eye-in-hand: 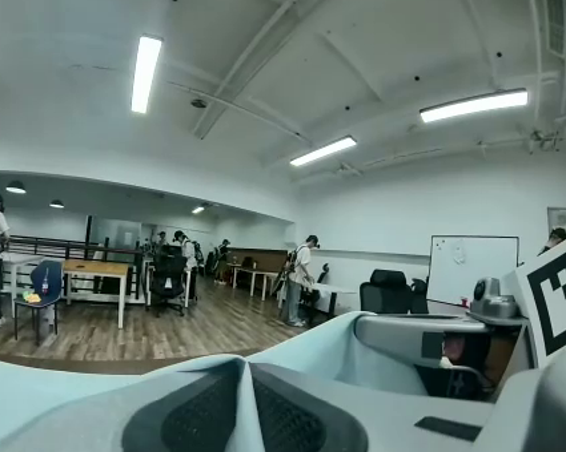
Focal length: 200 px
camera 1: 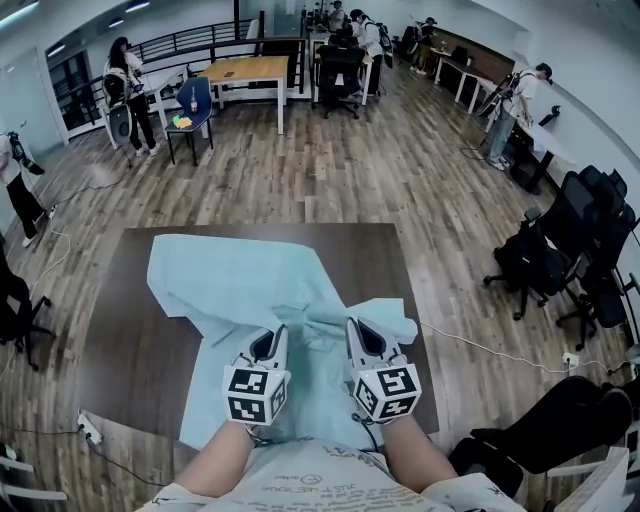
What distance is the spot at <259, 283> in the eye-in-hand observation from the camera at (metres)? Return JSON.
{"estimate_m": 5.84}
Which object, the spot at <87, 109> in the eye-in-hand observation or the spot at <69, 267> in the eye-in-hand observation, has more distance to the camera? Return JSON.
{"estimate": "spot at <87, 109> in the eye-in-hand observation"}
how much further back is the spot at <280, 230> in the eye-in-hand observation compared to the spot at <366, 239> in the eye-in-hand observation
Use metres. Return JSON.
{"estimate_m": 1.89}
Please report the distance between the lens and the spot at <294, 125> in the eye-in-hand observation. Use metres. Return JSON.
{"estimate_m": 3.49}
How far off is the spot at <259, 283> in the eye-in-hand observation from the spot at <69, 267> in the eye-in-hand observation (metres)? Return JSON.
{"estimate_m": 4.89}
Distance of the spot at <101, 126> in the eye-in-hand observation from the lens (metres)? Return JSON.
{"estimate_m": 2.50}
